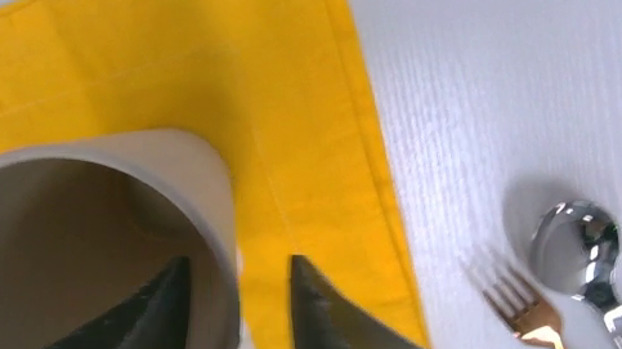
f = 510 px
**If the gripper moved a little to the left in this view, would it get closer to the cup @ (x=47, y=235)?**
Yes

**If the robot collected items in top-down order as shown in the photo, which of the spoon @ (x=576, y=244) or the fork @ (x=524, y=309) would be collected later?**
The fork

**If the cup @ (x=47, y=235) were nudged slightly to the left from the camera's view, would the cup @ (x=47, y=235) and the spoon @ (x=576, y=244) end up closer together or further apart?**
Further apart

